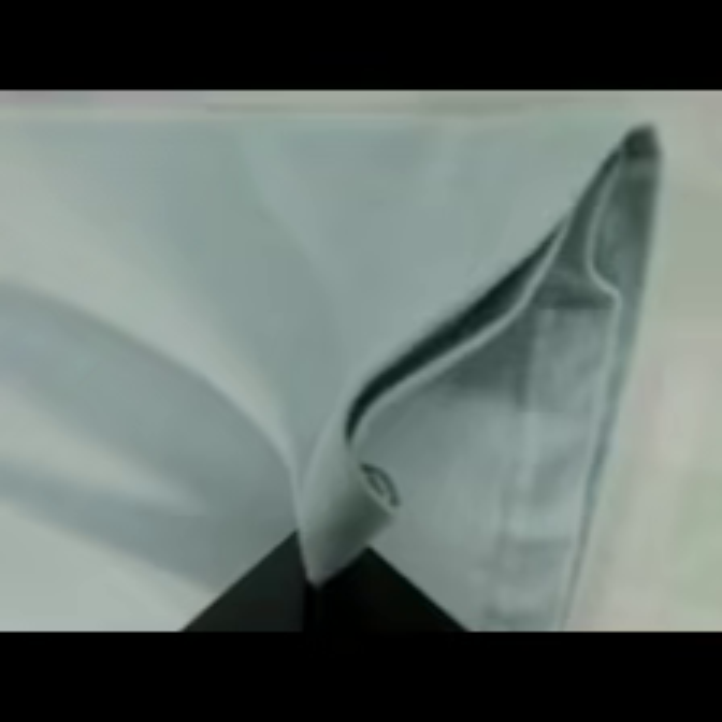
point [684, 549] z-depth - 7.9 inches
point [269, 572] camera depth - 6.3 inches
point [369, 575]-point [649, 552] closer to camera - Point [369, 575]
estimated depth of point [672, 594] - 8.1 inches
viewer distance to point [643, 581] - 8.3 inches
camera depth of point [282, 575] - 6.2 inches
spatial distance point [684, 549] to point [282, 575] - 4.5 inches
